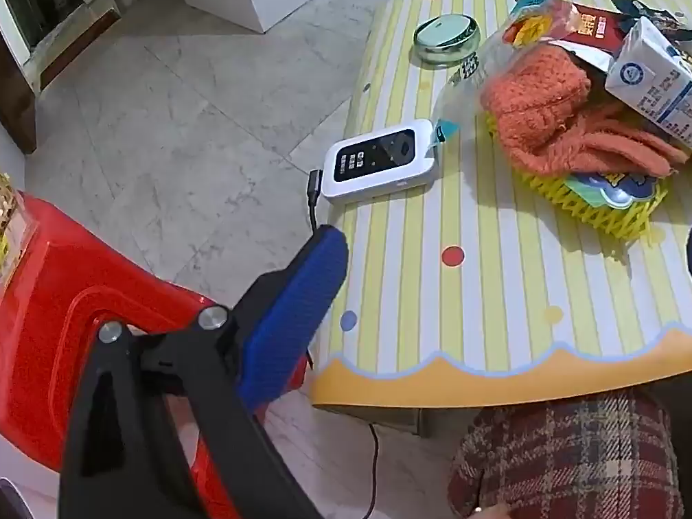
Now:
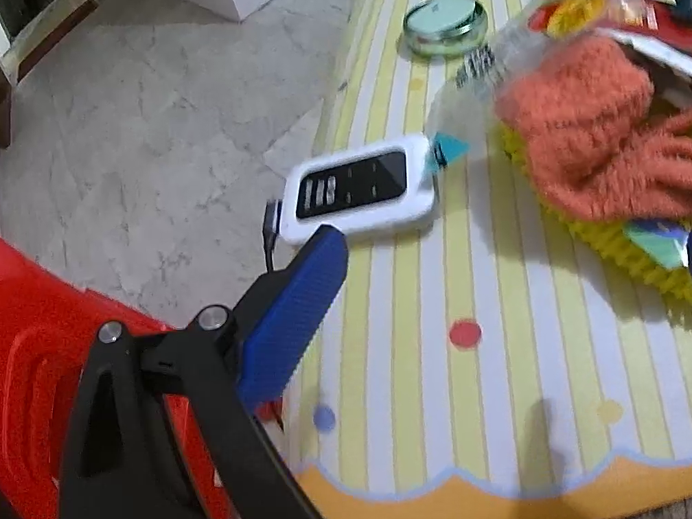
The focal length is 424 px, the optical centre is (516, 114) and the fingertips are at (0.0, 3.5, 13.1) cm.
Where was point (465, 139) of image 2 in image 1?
[459, 124]
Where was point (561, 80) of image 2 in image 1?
[523, 78]
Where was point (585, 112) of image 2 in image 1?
[538, 99]
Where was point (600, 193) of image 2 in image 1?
[549, 156]
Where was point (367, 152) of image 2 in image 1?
[387, 132]
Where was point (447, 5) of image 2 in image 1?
[448, 22]
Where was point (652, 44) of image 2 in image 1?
[592, 50]
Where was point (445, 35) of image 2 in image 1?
[446, 46]
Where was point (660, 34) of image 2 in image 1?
[604, 42]
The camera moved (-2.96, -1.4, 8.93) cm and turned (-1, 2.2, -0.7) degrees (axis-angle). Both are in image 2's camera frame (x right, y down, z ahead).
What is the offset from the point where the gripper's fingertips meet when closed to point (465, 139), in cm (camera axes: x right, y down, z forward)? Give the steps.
Match in image 1: (459, 124)
Lens distortion: small
Without the rotation = (459, 124) rotated by (1, -2.2, 0.7) degrees = (442, 116)
Shift in x = 442 - 465 = -23 px
Pixels from centre = 442 - 516 = -74 px
Depth = (focal length * move right - pixels from centre * move ahead) / shift = (424 * (-2.96) - (-74) * 8.93) / (-23) = (-1255.04 - (-660.82)) / (-23) = -594.22 / (-23) = 25.8 cm
Right of the camera = (x - centre x) * depth / focal length = (465 - 516) * 25.8 / 424 = -3.1 cm
Down from the camera = (y - centre y) * depth / focal length = (139 - 114) * 25.8 / 424 = 1.5 cm
Offset = (right, down, depth) - fingertips = (-3.1, 1.5, 25.8) - (0.0, 3.5, 13.1) = (-3.1, -2.0, 12.7) cm
Between the fingers? no
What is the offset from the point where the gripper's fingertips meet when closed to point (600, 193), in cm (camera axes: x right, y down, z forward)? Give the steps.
Match in image 1: (549, 156)
Lens distortion: small
Without the rotation = (549, 156) rotated by (1, -2.2, 0.7) degrees = (532, 149)
Shift in x = 532 - 600 = -68 px
Pixels from centre = 532 - 516 = 16 px
Depth = (focal length * move right - pixels from centre * move ahead) / shift = (424 * (-2.96) - 16 * 8.93) / (-68) = (-1255.04 - 142.88) / (-68) = -1397.92 / (-68) = 20.6 cm
Right of the camera ~ 4.2 cm
Down from the camera ~ 4.0 cm
Offset = (right, down, depth) - fingertips = (4.2, 4.0, 20.6) - (0.0, 3.5, 13.1) = (4.2, 0.5, 7.5) cm
Between the fingers? no
